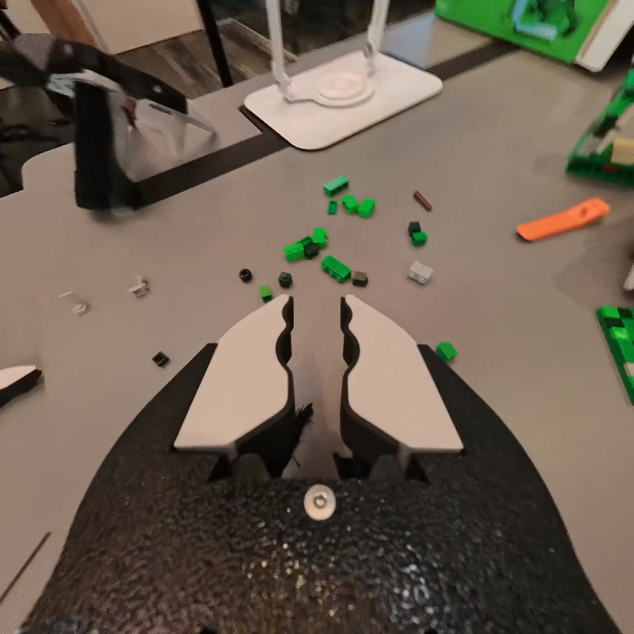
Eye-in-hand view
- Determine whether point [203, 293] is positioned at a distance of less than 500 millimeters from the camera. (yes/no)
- yes
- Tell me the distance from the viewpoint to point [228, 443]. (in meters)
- 0.063 meters
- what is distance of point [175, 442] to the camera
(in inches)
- 2.5 inches
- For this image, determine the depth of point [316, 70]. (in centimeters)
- 38.6 centimeters
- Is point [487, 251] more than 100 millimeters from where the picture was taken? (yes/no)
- yes
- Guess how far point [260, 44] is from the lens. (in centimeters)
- 235.7 centimeters
